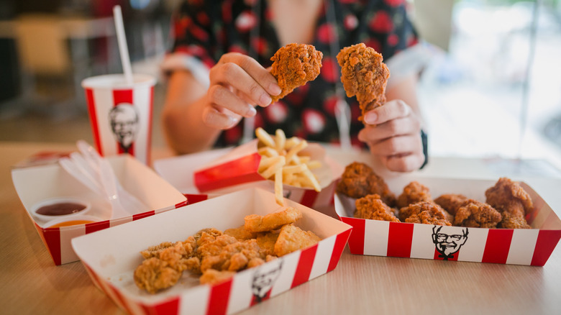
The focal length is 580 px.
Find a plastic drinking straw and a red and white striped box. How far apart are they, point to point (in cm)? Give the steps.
Plastic drinking straw: pixel (122, 44), depth ≈ 67.3 cm
Red and white striped box: pixel (454, 236), depth ≈ 50.6 cm
Difference across the image ≈ 38.8 cm
Depth difference = 67.3 − 50.6 = 16.7 cm
Total distance = √(difference across the image² + depth difference²) = √(38.8² + 16.7²) = 42.2 cm
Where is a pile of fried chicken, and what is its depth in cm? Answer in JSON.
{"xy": [437, 209], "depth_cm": 52.6}
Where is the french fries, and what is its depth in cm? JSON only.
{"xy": [285, 162], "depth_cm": 59.1}
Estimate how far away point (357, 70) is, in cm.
53.2
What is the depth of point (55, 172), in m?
0.635
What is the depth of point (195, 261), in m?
0.472
